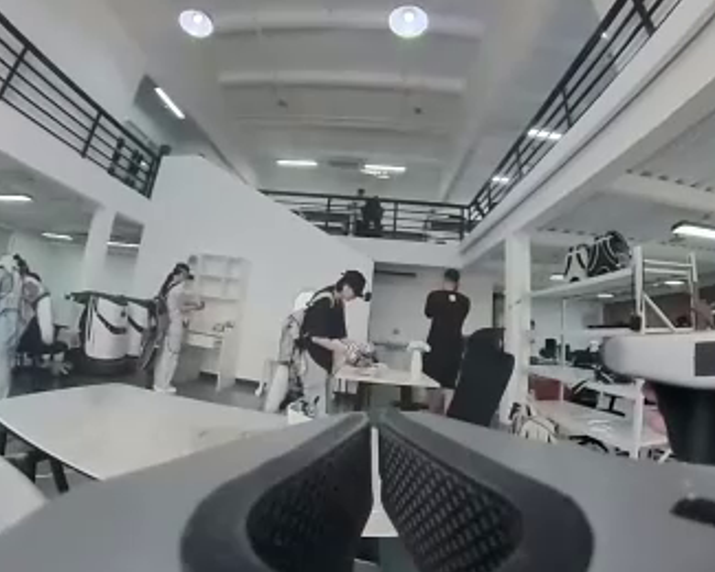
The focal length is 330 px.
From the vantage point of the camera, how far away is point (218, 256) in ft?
15.959

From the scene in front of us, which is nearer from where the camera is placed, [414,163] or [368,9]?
[368,9]

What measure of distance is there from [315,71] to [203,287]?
4.754m

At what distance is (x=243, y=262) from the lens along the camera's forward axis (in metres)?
4.885

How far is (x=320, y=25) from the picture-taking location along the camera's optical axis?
4630 millimetres

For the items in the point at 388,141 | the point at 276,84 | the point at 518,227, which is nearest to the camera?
the point at 518,227

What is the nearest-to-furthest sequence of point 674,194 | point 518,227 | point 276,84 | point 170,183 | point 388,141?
1. point 674,194
2. point 518,227
3. point 170,183
4. point 276,84
5. point 388,141

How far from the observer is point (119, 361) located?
397.0 centimetres

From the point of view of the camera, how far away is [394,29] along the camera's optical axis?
348.7 centimetres

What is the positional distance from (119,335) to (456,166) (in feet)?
24.126

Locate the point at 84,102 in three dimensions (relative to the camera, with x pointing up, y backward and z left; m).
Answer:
(2.469, -3.487, 3.927)

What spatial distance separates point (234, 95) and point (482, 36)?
5.494m

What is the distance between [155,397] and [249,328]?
369.3 centimetres

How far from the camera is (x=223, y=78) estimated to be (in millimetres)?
6174

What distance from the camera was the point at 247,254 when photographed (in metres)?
4.946

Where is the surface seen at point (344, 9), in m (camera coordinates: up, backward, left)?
(4.568, -4.372, 0.257)

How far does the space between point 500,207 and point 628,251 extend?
2030 mm

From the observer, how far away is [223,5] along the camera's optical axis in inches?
169.37

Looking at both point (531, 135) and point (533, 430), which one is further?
point (531, 135)

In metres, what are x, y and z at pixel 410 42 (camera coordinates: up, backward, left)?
(4.332, -4.912, -0.935)

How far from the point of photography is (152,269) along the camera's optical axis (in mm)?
4851

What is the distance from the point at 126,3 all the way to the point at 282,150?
17.828ft

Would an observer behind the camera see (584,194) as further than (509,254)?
No
